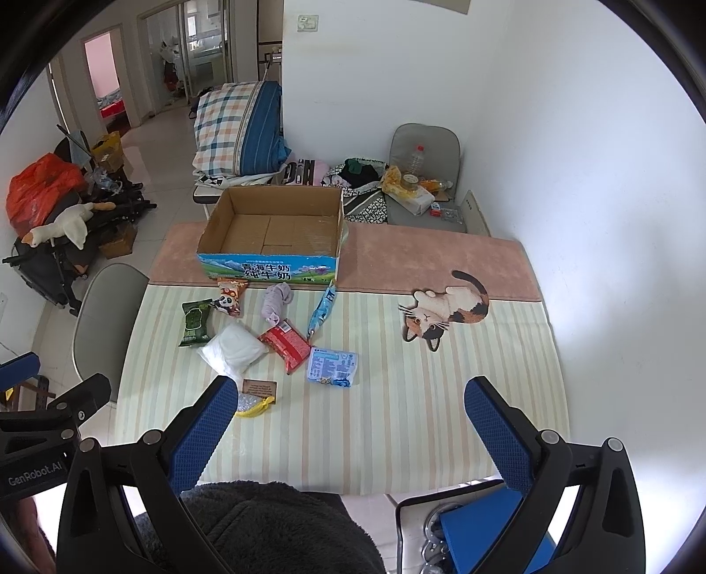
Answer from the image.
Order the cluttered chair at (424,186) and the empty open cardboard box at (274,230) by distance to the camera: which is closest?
The empty open cardboard box
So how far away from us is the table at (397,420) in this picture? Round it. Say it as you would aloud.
Fifty-four centimetres
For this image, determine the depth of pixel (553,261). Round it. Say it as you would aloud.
Sixty-nine centimetres
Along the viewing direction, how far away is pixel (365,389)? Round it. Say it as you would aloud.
Fifty-six centimetres
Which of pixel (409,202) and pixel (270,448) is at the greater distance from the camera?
Pixel (409,202)
